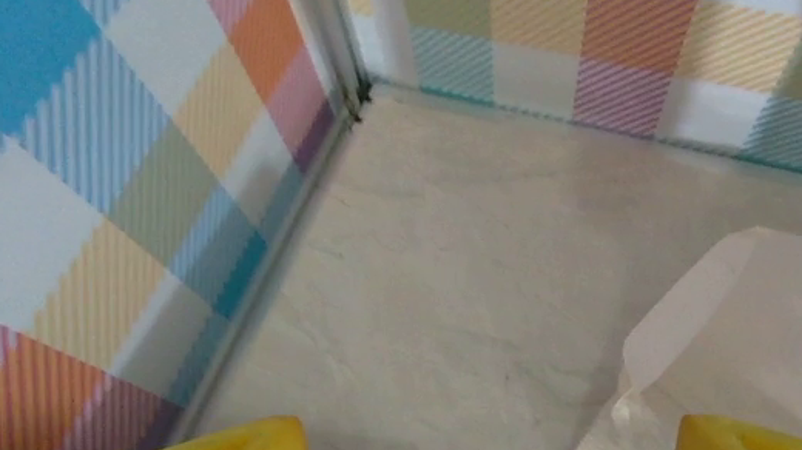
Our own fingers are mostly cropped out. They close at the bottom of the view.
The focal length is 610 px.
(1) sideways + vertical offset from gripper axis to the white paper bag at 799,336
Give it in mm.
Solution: right: 172 mm, down: 130 mm
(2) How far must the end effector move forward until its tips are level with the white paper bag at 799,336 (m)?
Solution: 0.200 m
